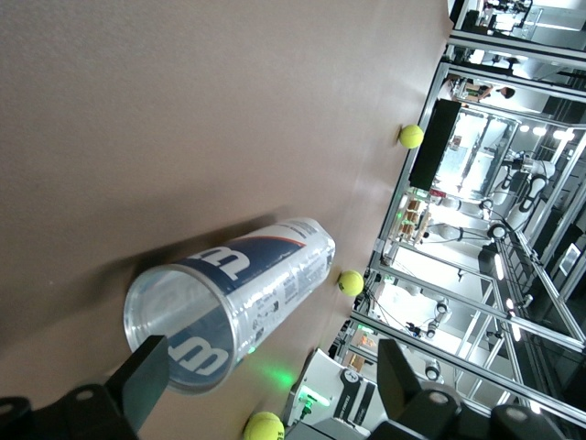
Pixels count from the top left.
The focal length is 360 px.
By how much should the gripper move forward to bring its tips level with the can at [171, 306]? 2.3 inches
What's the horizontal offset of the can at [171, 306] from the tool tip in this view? Left: 2.7 inches
